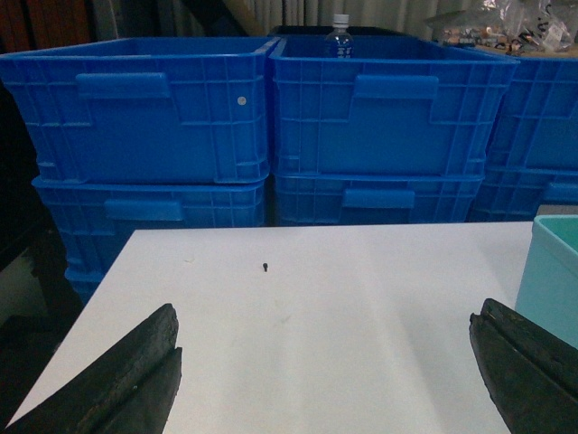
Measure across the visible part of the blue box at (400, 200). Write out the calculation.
Real size ≈ 29.2 cm
Opposite edges: (275, 200), (470, 200)
Size in the image = 470 − 275 = 195 px
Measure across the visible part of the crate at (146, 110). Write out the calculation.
Real size ≈ 29.9 cm
Opposite edges: (20, 110), (265, 110)
Size in the image = 265 − 20 = 245 px
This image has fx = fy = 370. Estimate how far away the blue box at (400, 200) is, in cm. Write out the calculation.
Distance = focal length × real size ÷ size in the image = 370 × 29.2 ÷ 195 = 55.4 cm
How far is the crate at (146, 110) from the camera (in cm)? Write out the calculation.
Distance = focal length × real size ÷ size in the image = 370 × 29.9 ÷ 245 = 45.2 cm
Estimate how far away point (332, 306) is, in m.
0.374
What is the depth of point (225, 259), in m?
0.443
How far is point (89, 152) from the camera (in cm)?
46.6
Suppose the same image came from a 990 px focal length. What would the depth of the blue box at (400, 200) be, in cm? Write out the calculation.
Distance = focal length × real size ÷ size in the image = 990 × 29.2 ÷ 195 = 148.2 cm
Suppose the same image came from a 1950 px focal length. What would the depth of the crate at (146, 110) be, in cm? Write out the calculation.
Distance = focal length × real size ÷ size in the image = 1950 × 29.9 ÷ 245 = 238.0 cm
